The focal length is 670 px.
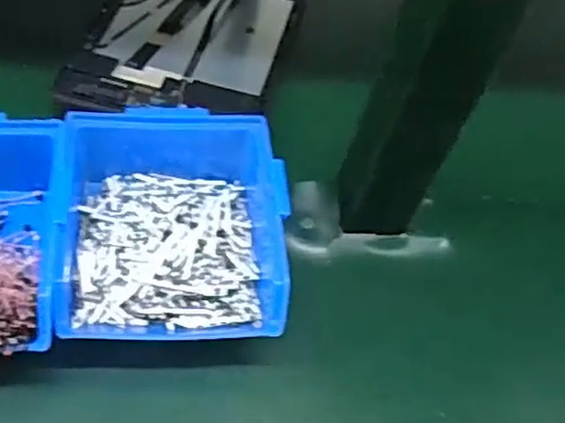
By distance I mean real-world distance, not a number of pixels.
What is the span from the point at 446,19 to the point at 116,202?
0.21 m

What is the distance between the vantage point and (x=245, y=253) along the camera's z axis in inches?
15.62

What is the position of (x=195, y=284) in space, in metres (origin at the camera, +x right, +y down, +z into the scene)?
(-0.051, 0.043, 0.385)

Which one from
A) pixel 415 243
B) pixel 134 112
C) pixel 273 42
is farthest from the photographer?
pixel 273 42

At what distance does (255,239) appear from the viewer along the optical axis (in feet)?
1.33

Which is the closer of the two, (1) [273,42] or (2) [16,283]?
(2) [16,283]

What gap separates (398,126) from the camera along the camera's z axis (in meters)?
0.36

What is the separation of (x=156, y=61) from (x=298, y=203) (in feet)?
0.52

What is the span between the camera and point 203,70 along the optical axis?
501mm

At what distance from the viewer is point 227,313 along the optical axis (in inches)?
14.75

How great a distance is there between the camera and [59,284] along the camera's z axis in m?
0.33

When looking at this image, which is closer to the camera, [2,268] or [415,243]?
[2,268]

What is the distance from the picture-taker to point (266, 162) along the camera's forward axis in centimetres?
39.2

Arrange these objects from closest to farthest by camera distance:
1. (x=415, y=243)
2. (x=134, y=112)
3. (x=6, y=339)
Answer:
(x=6, y=339)
(x=134, y=112)
(x=415, y=243)

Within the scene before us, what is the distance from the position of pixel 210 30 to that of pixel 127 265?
0.23 m

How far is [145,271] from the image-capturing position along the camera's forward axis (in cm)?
38.7

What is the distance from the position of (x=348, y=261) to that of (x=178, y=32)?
231 mm

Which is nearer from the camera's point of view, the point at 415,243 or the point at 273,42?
the point at 415,243

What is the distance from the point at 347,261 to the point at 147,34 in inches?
9.45

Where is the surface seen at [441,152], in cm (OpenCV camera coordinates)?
(8.6, -3.2, 38.8)

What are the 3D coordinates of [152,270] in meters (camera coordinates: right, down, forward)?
(-0.077, 0.035, 0.388)

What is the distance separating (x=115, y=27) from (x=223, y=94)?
4.39 inches

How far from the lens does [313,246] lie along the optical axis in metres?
0.44
